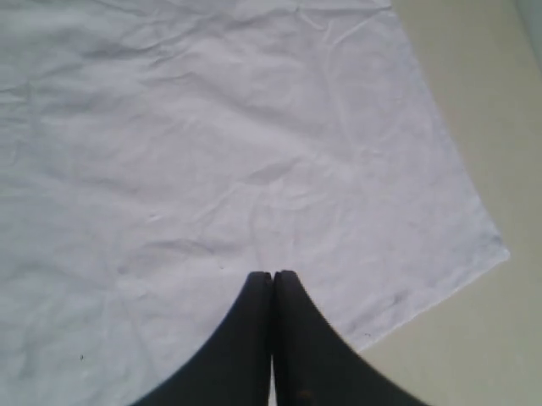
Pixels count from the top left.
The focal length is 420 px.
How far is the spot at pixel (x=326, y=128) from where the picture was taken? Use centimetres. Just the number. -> 40.0
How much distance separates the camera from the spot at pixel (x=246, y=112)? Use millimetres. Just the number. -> 379
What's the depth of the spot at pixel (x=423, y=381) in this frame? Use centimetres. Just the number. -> 39.6
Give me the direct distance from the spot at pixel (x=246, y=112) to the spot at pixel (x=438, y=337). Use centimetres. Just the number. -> 28.2
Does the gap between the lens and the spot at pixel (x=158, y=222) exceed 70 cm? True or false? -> false
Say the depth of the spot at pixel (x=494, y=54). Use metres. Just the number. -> 0.474
